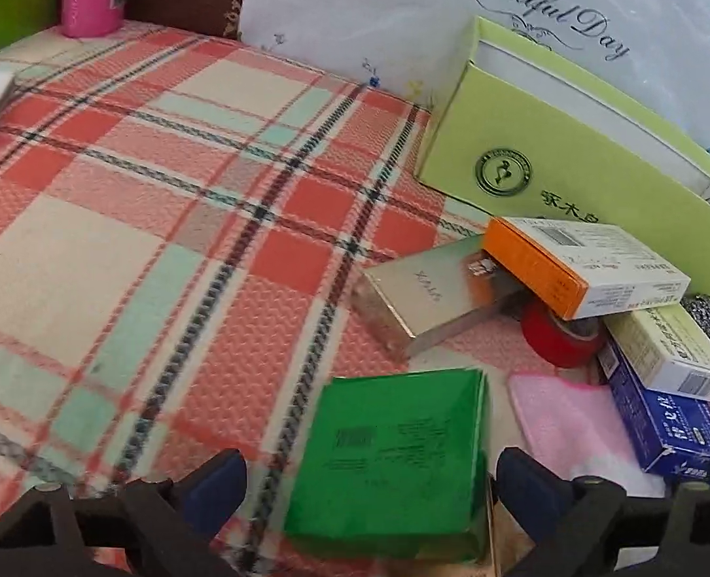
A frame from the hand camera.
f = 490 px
* **closer to camera (the orange box vs point x=462, y=84):** The orange box.
* **pixel of the red tape:** x=561, y=333
